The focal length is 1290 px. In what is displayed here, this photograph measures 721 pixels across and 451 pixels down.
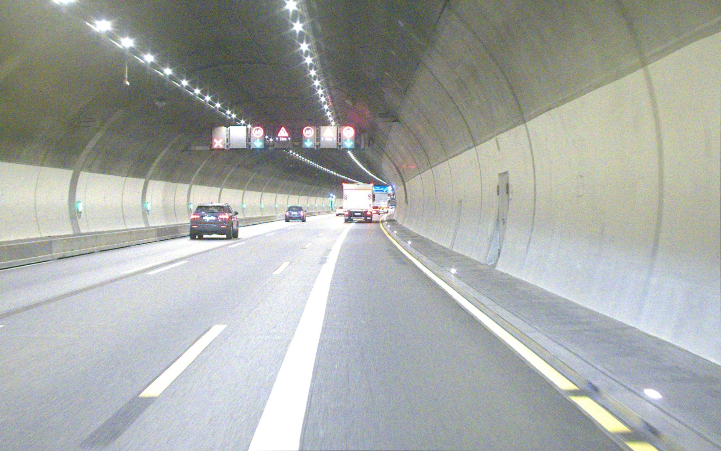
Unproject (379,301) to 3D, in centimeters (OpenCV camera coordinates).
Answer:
(32, 124, 1977)

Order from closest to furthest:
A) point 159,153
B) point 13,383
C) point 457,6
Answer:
point 13,383 < point 457,6 < point 159,153

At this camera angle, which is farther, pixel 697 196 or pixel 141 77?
pixel 141 77

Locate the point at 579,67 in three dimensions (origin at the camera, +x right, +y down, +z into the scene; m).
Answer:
(3.23, -2.22, 18.81)

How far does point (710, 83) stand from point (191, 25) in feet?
122

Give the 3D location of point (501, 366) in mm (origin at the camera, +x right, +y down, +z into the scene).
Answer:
(1358, 1368, 12205)

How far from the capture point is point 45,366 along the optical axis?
12.2m

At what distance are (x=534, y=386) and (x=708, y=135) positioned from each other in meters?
3.68

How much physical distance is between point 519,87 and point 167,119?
48322 mm

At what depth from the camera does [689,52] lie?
13.1 meters

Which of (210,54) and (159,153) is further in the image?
(159,153)

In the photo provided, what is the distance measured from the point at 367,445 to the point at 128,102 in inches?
2074

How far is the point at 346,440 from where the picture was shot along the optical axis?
8484 mm

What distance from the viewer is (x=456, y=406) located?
383 inches

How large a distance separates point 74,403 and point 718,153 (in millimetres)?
6726

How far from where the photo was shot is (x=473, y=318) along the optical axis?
17.1 metres

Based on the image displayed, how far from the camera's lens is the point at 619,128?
56.6ft

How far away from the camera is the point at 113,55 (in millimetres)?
48319

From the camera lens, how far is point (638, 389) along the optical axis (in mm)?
10320

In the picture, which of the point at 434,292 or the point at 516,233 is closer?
the point at 434,292

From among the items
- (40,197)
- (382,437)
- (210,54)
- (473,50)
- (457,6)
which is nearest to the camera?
(382,437)

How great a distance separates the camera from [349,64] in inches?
2074

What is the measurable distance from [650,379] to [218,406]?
3.62 meters
